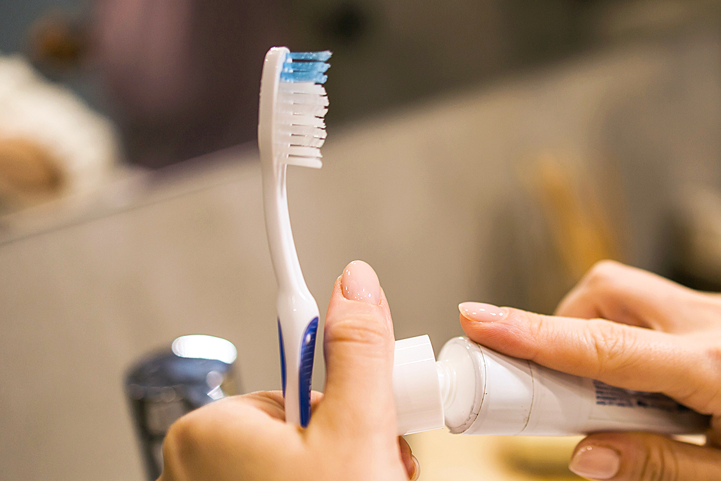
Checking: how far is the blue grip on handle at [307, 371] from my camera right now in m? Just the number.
0.26

